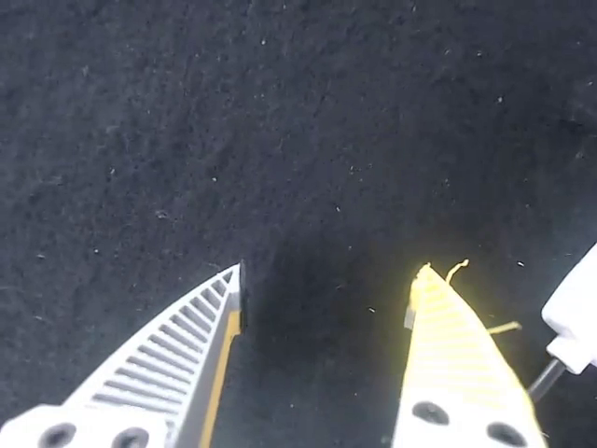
> I want to know how far point <26, 289> is from point <412, 135>. (Unit: centimeters) Roughly is fine. Spell it out.
Thirteen centimetres.
> Which is more close to camera, point <522, 49> or point <512, 405>?
Point <512, 405>.
> how far is point <150, 258> from point <512, 405> in real life
(Unit: centimeters) Roughly is fine. Spell it out.
Eleven centimetres.
> Measure how far point <522, 49> and point <174, 140> are from each other. (Unit: centimeters) Roughly is fine. Spell it out.
Twelve centimetres.
> Estimate the distance between the camera and point <174, 140>. (Unit: centimeters) Roughly is fine. Spell it out.
Fourteen centimetres.
> Need depth of point <103, 260> from the camera. (Unit: centimeters) Roughly is fine. Spell it out.
Fourteen centimetres.
> Distance of point <412, 135> from the lens? (Unit: centimeters) Roughly is fine. Spell it out.
Fourteen centimetres.
